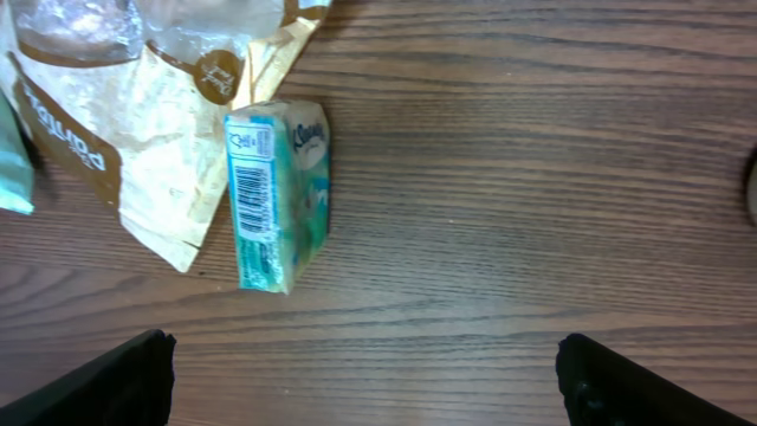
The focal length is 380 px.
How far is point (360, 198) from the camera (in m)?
0.195
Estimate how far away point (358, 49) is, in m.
0.170
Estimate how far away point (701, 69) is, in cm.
15.2
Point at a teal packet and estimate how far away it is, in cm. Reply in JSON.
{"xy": [277, 130], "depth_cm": 13.5}
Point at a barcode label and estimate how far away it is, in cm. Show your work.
Location: (253, 182)
Opposite edges: (251, 161), (256, 240)
Span in pixels = √((256 - 251)² + (240 - 161)²) = 79 px
Physical span ≈ 3.1 cm
Depth = focal length · physical span / span in pixels = 380 · 3.1 / 79 = 14.9 cm
